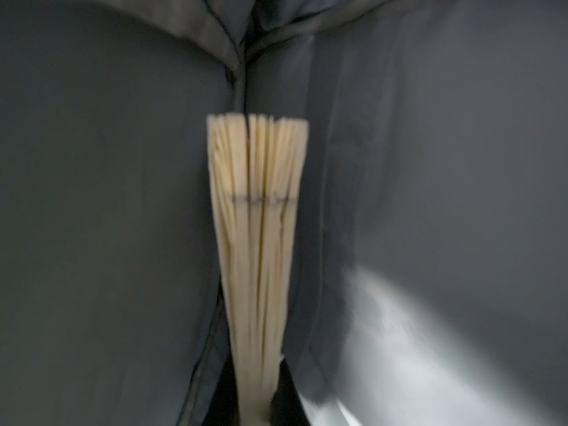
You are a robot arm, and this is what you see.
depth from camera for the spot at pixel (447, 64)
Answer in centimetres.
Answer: approximately 7.0 centimetres
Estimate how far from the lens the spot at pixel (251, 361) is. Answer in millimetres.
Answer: approximately 67 millimetres
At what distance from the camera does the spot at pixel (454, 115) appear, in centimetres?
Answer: approximately 7.1 centimetres
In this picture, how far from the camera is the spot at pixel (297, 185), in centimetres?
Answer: approximately 6.8 centimetres
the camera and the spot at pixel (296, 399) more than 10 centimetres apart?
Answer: nope
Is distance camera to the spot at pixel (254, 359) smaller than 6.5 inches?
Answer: yep
